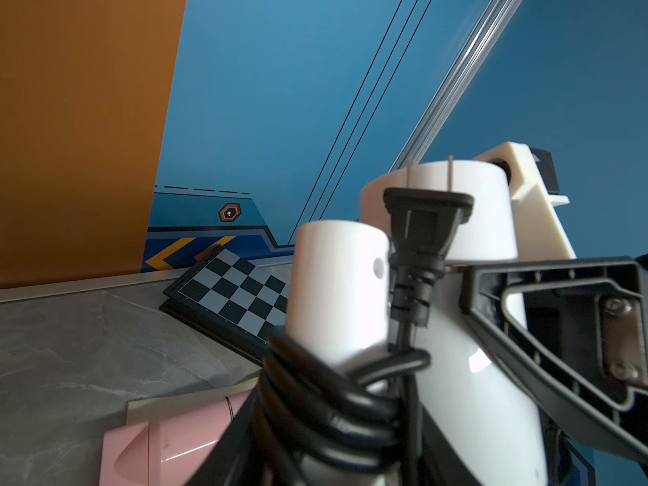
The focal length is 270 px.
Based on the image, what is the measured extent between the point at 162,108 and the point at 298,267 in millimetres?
390

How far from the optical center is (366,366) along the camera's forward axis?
6.7cm

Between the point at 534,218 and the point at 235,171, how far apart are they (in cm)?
45.3

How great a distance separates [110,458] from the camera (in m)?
0.276

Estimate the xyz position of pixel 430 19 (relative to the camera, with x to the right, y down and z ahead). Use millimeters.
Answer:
(208, -409, 517)

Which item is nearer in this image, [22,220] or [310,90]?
[22,220]

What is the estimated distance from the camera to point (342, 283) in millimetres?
74

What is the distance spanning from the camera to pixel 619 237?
1.609ft

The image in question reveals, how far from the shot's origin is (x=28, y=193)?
1.130 ft

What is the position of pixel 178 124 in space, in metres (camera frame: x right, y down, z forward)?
(-0.204, -0.157, 0.389)

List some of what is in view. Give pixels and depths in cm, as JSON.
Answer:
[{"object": "folded handle", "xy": [340, 294], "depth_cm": 7.3}, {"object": "pink hair dryer", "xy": [164, 446], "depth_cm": 27.9}, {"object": "chessboard", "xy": [235, 290], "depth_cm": 49.9}]

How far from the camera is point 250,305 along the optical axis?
492mm

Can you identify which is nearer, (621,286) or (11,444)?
(621,286)

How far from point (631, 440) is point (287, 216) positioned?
0.611m

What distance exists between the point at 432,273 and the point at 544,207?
0.118 meters

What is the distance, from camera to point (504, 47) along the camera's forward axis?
0.603 meters

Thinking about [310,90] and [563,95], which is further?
[563,95]

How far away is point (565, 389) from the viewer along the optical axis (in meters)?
0.081
